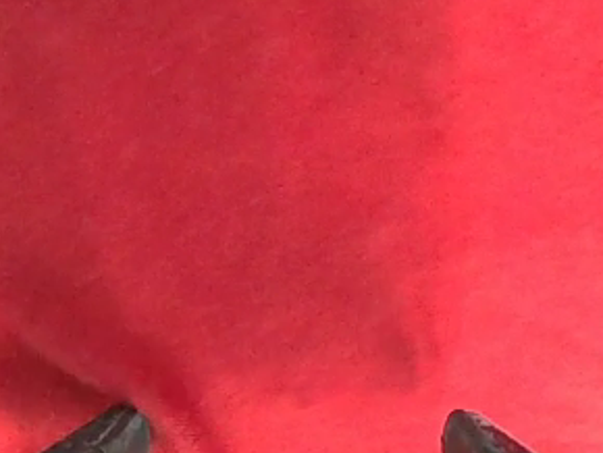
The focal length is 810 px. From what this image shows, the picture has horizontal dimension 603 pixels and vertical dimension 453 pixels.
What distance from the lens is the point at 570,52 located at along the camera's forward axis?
0.136 metres

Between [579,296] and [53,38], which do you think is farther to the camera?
[579,296]

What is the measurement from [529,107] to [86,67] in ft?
0.236

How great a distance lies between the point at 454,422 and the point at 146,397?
0.056m

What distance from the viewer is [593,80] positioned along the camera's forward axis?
0.456ft

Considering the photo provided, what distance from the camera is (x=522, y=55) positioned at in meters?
0.135

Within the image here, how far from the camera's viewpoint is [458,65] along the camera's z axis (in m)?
0.134

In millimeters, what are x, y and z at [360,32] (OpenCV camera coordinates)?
(9, -30, 129)

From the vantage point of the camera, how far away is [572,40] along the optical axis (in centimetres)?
13.5

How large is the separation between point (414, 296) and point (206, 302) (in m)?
0.038

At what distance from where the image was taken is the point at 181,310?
140mm

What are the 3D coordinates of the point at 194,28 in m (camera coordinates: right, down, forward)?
(-0.016, -0.029, 0.124)

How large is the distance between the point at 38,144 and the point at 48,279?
0.022m

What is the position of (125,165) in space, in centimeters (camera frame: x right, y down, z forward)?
(-2.8, -0.9, 13.0)

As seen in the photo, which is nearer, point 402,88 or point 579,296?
point 402,88

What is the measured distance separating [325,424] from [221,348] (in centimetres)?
2.8

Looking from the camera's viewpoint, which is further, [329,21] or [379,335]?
[379,335]

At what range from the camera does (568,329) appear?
0.157 metres

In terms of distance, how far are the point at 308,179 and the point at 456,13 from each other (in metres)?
0.035

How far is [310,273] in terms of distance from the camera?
0.143 meters

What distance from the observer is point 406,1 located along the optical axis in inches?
5.05
